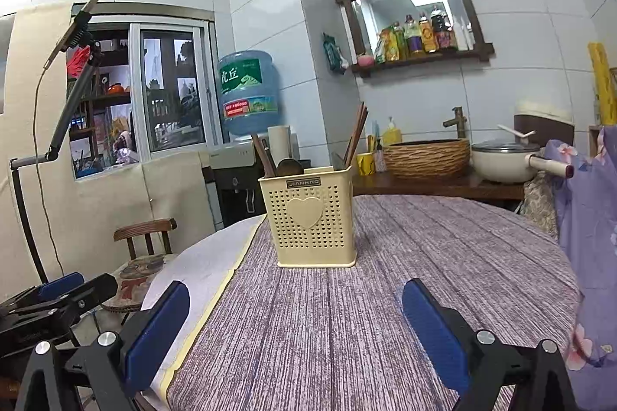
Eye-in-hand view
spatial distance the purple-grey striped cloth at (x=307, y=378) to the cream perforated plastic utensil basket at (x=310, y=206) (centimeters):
24.7
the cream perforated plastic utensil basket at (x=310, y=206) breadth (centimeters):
13.2
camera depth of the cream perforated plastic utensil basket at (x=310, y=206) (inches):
15.6
